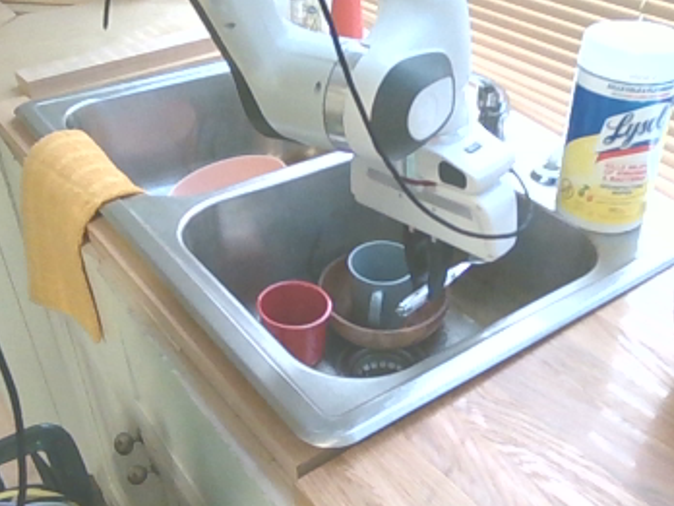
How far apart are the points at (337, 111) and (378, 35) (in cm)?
7.1
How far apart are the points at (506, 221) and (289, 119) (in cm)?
22.7
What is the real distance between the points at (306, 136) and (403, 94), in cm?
10.0
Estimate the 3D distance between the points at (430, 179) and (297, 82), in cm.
16.2
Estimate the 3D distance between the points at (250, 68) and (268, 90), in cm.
2.2
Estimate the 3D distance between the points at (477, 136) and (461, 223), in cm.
8.4
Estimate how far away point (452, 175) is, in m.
0.70
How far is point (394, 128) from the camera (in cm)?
60.5
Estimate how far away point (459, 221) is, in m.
0.74
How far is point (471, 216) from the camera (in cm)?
73.3
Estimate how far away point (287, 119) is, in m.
0.65
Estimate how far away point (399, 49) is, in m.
0.61
